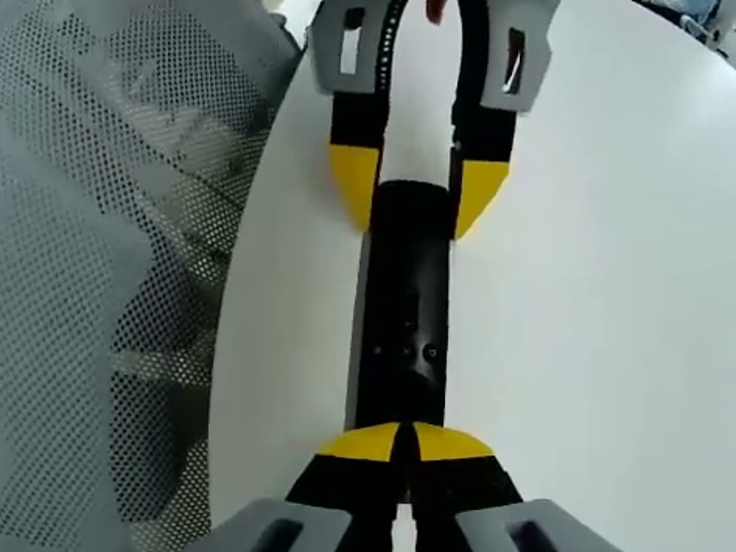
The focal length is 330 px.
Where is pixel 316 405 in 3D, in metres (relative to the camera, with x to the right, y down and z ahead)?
(-0.024, 0.058, 0.140)

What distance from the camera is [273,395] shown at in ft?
0.468

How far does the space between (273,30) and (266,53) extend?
0.069ft

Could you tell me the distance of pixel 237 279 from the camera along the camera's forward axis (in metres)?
0.163

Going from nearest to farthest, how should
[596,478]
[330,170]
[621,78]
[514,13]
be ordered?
[514,13] < [596,478] < [330,170] < [621,78]

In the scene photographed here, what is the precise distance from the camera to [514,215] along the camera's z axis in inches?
6.50

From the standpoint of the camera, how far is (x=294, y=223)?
172 millimetres

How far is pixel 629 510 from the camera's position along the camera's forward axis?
0.332 ft

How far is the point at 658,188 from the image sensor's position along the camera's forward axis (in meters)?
0.166

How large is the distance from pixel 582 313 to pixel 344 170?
13.8 cm

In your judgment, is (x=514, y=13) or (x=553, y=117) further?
(x=553, y=117)

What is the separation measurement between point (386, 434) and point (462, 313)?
0.240ft

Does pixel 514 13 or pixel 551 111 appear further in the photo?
pixel 551 111

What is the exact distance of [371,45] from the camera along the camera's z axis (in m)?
0.098

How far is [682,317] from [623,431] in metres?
0.087

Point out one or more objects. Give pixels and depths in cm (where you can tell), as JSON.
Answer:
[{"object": "remote", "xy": [405, 291], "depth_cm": 14.1}, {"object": "chair", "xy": [50, 262]}]

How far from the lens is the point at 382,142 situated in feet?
0.414

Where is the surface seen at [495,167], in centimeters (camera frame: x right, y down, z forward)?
(5.2, -4.6, 12.4)
